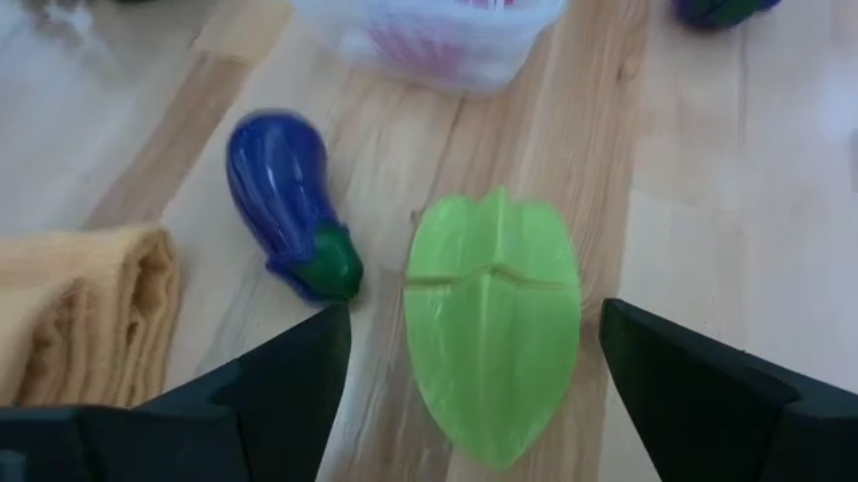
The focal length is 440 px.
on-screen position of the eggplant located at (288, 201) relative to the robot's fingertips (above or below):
above
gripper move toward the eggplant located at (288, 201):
57 mm to the left, then 21 mm up, then 41 mm forward
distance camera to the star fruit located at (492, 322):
109 mm
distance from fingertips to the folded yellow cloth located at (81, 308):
113 mm
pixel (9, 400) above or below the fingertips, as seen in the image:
below
